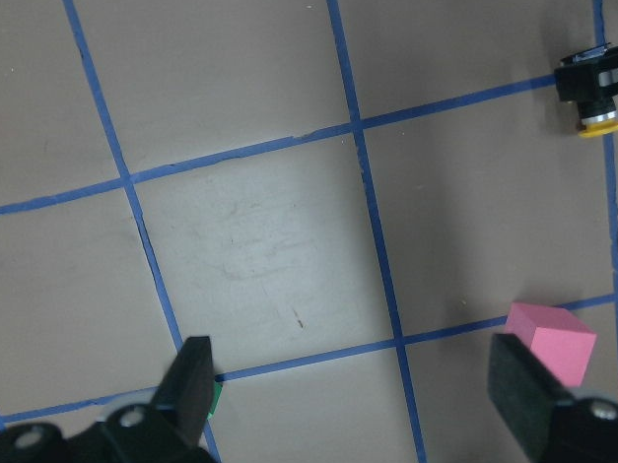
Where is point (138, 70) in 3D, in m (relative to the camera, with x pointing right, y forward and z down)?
(-0.164, 0.445, -0.155)

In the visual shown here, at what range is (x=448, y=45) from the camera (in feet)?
1.410

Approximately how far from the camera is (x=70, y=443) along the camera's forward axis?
0.327 feet

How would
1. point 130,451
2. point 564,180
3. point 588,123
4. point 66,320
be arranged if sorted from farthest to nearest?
point 66,320, point 564,180, point 588,123, point 130,451

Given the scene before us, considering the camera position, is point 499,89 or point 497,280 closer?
point 499,89

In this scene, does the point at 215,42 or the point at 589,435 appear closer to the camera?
the point at 589,435

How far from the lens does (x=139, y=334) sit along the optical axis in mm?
515

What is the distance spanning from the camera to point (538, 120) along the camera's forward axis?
444 mm

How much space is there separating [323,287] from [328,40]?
247 mm

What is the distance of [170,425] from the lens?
105 mm

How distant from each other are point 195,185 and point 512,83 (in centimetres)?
32.6

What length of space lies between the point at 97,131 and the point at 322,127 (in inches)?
8.83

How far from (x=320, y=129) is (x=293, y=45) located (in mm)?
82

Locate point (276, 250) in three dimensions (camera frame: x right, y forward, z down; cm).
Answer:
(-3.4, 48.6, 2.0)

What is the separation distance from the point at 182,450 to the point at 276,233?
40.2cm

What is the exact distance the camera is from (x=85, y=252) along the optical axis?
1.618ft

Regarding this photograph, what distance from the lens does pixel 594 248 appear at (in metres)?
0.474

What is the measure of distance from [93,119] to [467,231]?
39.3cm

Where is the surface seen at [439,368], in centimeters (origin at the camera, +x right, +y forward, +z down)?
(14.6, 51.4, 15.4)

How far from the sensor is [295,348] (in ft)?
1.683

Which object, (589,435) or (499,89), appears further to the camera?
(499,89)

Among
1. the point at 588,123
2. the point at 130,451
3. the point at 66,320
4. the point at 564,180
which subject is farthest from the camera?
the point at 66,320

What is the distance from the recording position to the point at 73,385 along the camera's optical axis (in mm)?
534
